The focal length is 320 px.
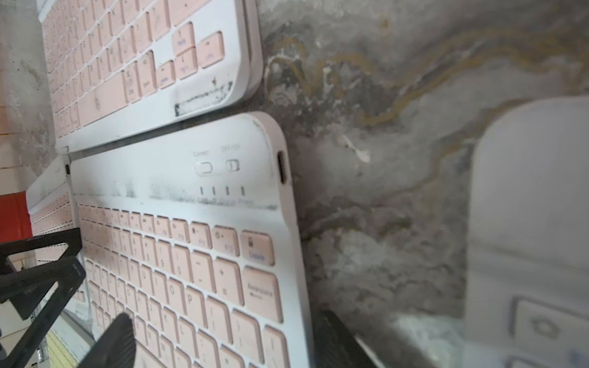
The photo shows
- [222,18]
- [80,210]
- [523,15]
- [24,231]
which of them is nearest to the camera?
[523,15]

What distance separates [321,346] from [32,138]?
0.47 m

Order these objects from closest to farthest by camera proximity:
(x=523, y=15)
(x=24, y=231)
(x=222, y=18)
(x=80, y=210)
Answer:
1. (x=523, y=15)
2. (x=222, y=18)
3. (x=80, y=210)
4. (x=24, y=231)

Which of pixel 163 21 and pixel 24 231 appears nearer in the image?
pixel 163 21

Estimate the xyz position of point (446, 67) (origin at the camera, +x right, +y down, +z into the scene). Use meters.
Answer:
(0.033, -0.025, 0.079)

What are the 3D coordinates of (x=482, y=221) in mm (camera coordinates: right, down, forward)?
(39, 7, 81)

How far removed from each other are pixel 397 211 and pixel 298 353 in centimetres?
5.1

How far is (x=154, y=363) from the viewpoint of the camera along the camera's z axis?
0.18 meters

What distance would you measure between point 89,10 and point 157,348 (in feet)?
0.62

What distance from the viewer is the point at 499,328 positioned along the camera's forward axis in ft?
0.27

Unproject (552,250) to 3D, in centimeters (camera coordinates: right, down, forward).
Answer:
(4.8, 1.1, 7.4)

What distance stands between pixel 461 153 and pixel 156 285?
14.6cm

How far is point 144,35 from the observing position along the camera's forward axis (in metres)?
0.13

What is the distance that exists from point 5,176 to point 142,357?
1.974 ft

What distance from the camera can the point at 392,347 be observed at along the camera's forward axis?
100 millimetres

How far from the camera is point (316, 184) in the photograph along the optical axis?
0.346ft

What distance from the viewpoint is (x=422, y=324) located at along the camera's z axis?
3.69 inches

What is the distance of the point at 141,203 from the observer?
0.511 ft

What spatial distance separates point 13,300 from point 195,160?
0.16 metres

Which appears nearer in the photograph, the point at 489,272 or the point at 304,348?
the point at 489,272

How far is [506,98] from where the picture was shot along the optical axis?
0.07 metres

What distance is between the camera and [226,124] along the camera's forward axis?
105 millimetres

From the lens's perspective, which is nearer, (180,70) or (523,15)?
(523,15)
